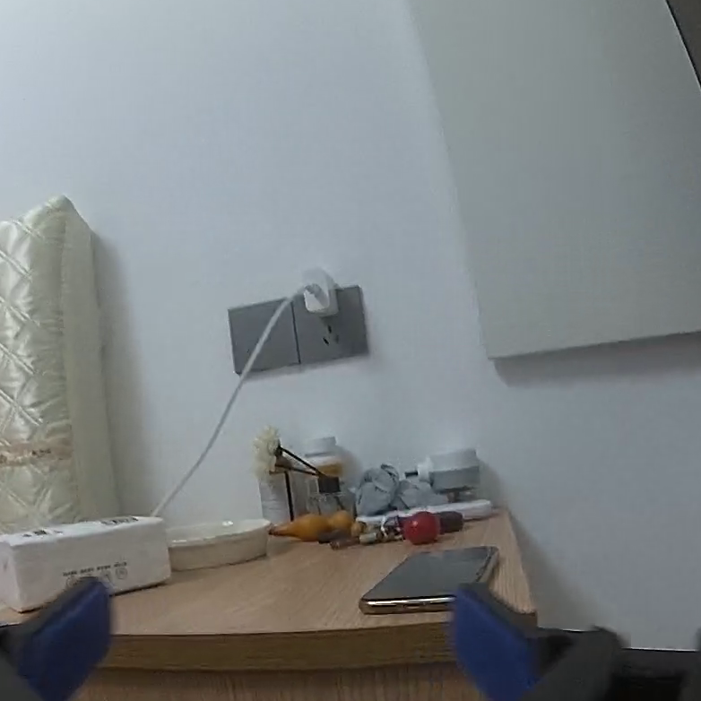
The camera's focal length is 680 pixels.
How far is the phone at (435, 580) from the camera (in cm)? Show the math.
Real size ≈ 7.5 cm
Edges: (370, 589), (488, 574)
Size in pixels = √((488 - 370)² + (589 - 574)²) = 119 px
Depth = focal length × real size / size in pixels = 680 × 7.5 / 119 = 42.9 cm
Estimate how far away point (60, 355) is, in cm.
82.9
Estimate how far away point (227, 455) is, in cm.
87.5
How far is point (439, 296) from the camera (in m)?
0.791
